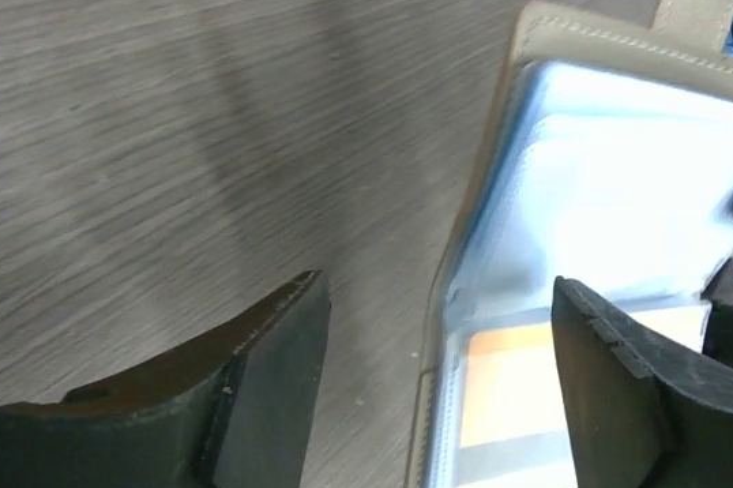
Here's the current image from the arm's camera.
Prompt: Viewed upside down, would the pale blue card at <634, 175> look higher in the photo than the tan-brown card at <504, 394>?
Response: no

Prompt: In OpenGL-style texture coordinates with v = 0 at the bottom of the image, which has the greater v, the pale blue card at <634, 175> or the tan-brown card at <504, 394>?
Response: the pale blue card

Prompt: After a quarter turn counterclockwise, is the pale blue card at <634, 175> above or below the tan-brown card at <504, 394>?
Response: above

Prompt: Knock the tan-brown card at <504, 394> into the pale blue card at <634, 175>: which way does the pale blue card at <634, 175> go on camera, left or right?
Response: right

